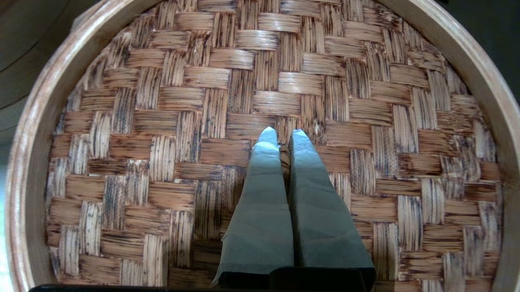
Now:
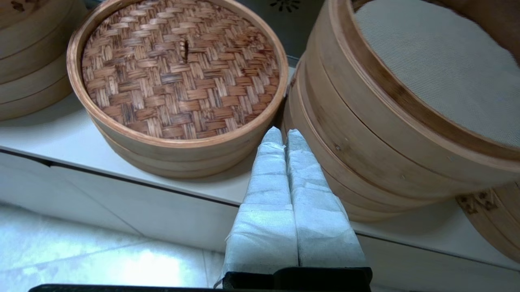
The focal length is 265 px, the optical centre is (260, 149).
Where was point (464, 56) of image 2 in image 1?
out of view
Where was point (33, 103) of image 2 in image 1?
out of view
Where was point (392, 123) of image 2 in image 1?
out of view
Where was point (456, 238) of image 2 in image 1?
out of view
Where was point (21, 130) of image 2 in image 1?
out of view
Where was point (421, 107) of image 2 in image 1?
out of view
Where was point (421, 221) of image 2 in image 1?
out of view
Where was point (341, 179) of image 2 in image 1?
out of view
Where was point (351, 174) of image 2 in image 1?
out of view
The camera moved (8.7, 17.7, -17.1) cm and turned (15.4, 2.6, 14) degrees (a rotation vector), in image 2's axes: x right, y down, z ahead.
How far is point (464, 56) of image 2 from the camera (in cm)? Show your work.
In image 1: out of view, so can't triangulate
Depth by eye ~ 28.7 cm
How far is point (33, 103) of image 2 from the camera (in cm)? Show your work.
In image 1: out of view, so can't triangulate
Depth by eye ~ 35.7 cm
